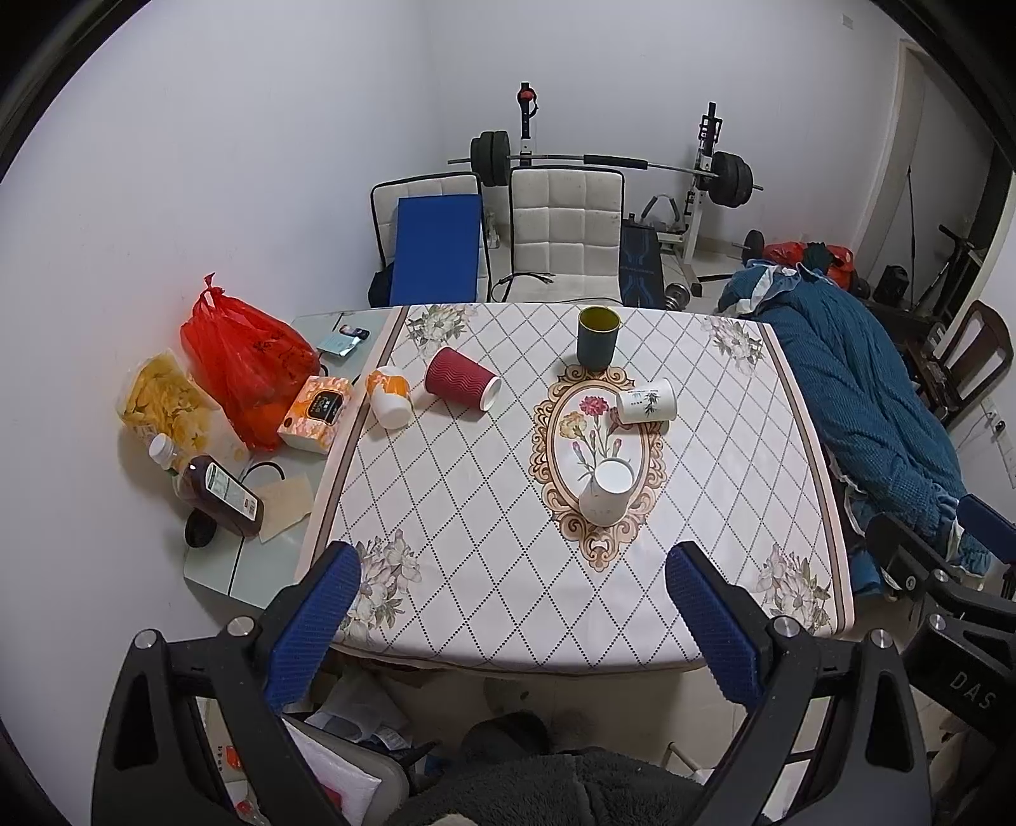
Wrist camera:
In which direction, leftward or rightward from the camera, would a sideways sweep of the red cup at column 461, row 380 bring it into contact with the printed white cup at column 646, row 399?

rightward

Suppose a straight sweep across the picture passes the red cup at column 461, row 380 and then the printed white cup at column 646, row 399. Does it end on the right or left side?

right

